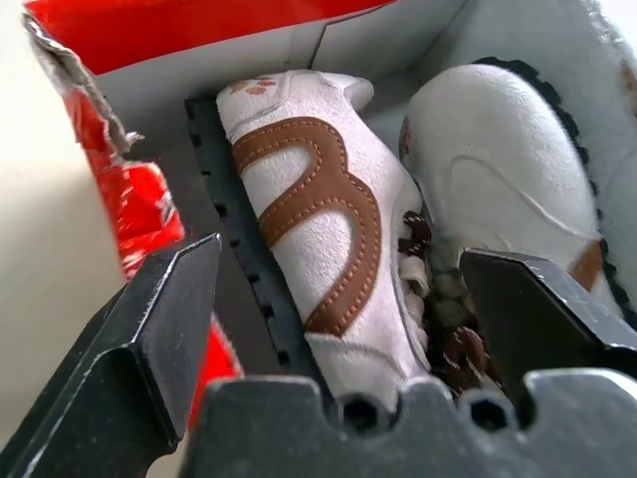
From the lens, the spot at (247,254) is about 0.113 meters away.
The camera's distance to the spot at (417,138) is greater than its distance to the spot at (284,254) by 0.035 meters.
Of the spot at (131,97) and the spot at (567,453), the shallower in depth is the spot at (567,453).
The direct distance between the spot at (621,261) and the spot at (284,254) works out to 0.119 meters.
Relative to the camera, the spot at (213,137) sits at a depth of 0.122 meters.
Relative to the camera, the spot at (621,261) sits at a depth of 0.136 meters.
